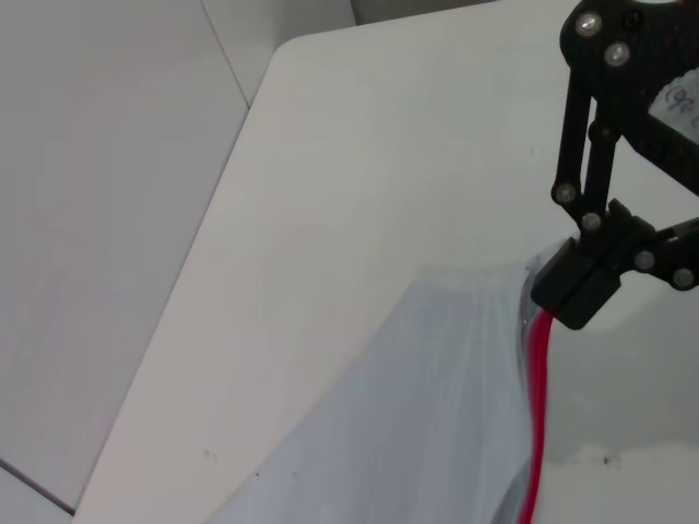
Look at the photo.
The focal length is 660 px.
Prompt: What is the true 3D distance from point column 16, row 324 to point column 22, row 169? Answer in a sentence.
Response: distance from point column 16, row 324 to point column 22, row 169 is roughly 3.3 inches

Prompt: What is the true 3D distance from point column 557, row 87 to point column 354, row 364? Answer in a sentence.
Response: distance from point column 557, row 87 to point column 354, row 364 is roughly 10.9 inches

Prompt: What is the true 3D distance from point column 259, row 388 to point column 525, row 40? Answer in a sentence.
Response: distance from point column 259, row 388 to point column 525, row 40 is roughly 14.7 inches

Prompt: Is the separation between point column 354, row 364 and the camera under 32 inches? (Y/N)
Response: Y

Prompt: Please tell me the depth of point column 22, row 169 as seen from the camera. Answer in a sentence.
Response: Seen from the camera, point column 22, row 169 lies at a depth of 14.5 inches.

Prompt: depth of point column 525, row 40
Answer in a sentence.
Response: The distance between the camera and point column 525, row 40 comes out to 22.5 inches.

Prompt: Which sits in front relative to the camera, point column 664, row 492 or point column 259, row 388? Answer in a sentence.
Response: Weighing point column 664, row 492 against point column 259, row 388 for camera distance, the nearer is point column 664, row 492.

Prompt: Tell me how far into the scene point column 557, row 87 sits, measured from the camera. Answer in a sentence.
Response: The picture puts point column 557, row 87 at a depth of 20.5 inches.

